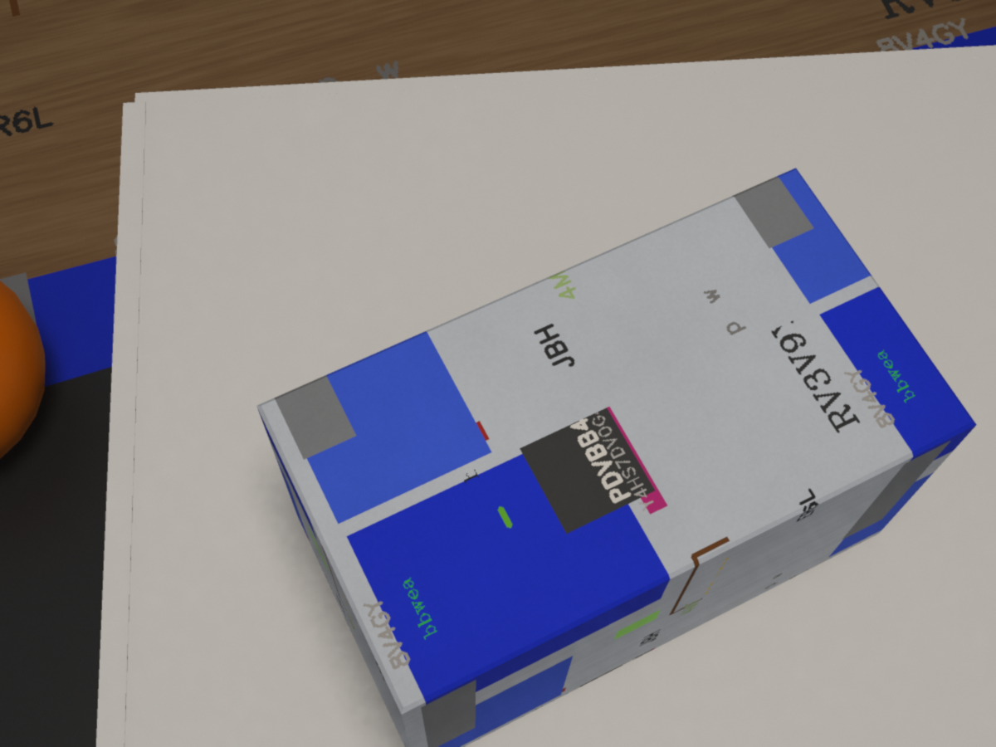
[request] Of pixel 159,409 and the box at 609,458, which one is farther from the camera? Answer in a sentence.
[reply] Pixel 159,409 lies farther out.
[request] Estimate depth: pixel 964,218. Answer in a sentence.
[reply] Its depth is about 362 mm.
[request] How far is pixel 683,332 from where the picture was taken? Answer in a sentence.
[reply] The depth is 267 mm.
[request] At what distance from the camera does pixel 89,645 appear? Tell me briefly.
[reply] About 482 mm.
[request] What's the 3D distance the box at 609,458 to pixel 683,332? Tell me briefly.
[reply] Roughly 31 mm in a straight line.
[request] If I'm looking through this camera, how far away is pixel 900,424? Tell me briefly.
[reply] Roughly 259 mm from the viewpoint.
